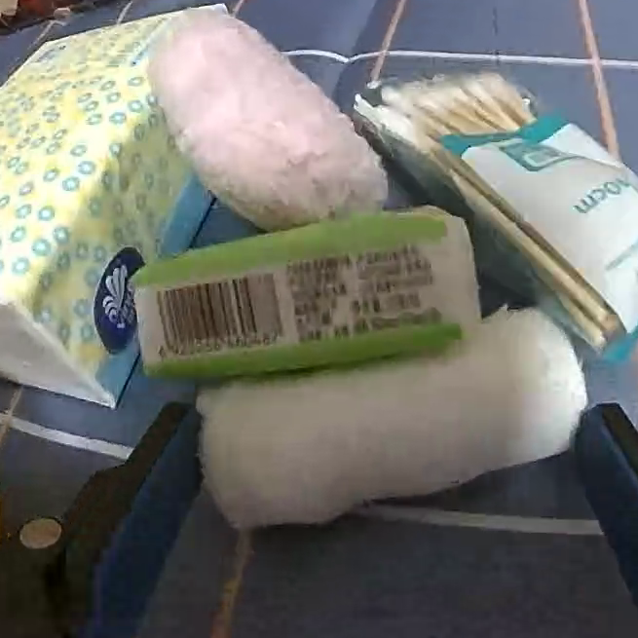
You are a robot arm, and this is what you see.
**Should a planner that only sees the right half of the picture be able to grasp the white-teal packet at 587,206?**
yes

**A tool is carried from the green-edged barcoded packet at 305,304 straight over to the cotton swab pack. Does it head left or right in the picture?**
right

**Is pulling the green-edged barcoded packet at 305,304 to the left in the photo a way to move it away from the cotton swab pack?**
yes

**Were this image turned on its side clockwise, would the white fluffy roll be shown above or below the white-teal packet at 587,206?**
above

